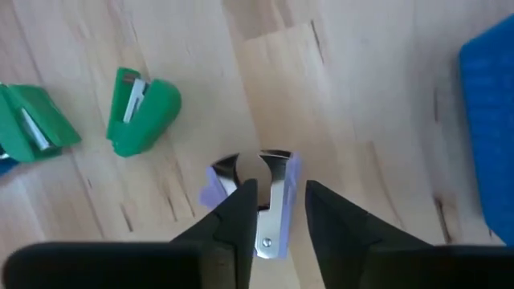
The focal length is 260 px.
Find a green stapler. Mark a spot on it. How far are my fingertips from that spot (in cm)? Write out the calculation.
Where the fingertips would meet: at (283, 190), depth: about 10.9 cm
Green stapler: at (147, 103), depth: about 11.5 cm
Ahead = object depth - fingertip depth = 11.5 - 10.9 = 0.6 cm
Right of the fingertips: about -5.9 cm
Down from the fingertips: about -3.8 cm
Total distance = sqrt(ahead^2 + right^2 + down^2) = sqrt(0.6^2 + (-5.9)^2 + (-3.8)^2) = 7.0 cm
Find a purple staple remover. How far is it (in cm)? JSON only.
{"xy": [283, 161], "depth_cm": 12.2}
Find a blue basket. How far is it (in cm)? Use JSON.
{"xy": [487, 52], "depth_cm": 9.5}
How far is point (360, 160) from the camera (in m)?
0.129
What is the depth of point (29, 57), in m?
0.130
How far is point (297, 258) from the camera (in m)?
0.139
